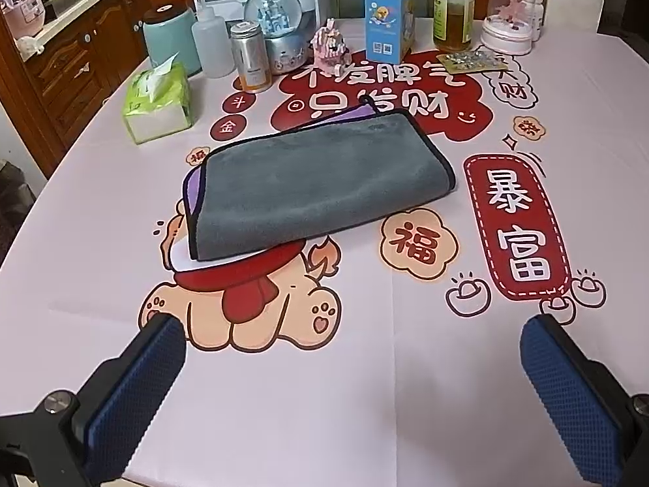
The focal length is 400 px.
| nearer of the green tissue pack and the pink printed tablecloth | The pink printed tablecloth. |
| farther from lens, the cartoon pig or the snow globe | The snow globe. |
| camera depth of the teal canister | 0.625 m. |
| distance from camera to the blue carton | 0.598 m. |
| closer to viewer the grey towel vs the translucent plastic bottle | The grey towel. |
